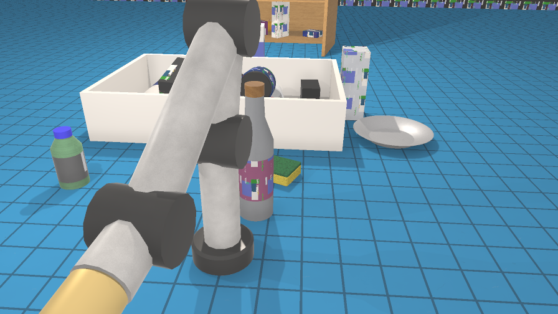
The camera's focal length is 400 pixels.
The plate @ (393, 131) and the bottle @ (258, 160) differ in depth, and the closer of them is the bottle.
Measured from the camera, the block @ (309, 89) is 1.15 metres away.
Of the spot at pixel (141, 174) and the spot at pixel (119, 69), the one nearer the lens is the spot at pixel (141, 174).
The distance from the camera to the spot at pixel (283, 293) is 0.54 metres.
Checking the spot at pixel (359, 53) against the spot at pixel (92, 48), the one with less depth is the spot at pixel (359, 53).
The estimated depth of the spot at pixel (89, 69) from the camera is 1.54 metres.
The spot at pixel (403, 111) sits 1.18 metres from the camera.
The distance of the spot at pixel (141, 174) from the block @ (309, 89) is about 0.83 metres.
